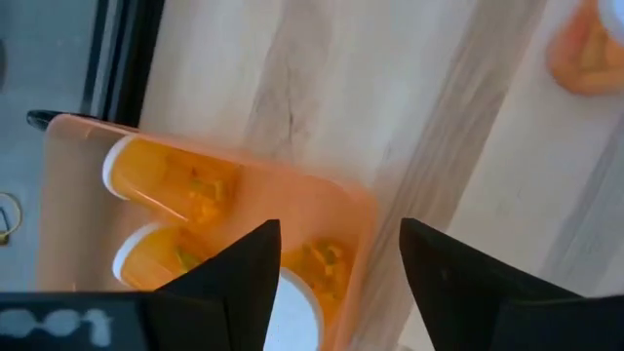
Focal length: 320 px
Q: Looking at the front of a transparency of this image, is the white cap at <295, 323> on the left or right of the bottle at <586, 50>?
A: left
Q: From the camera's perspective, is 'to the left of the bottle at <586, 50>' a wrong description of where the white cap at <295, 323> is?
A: no
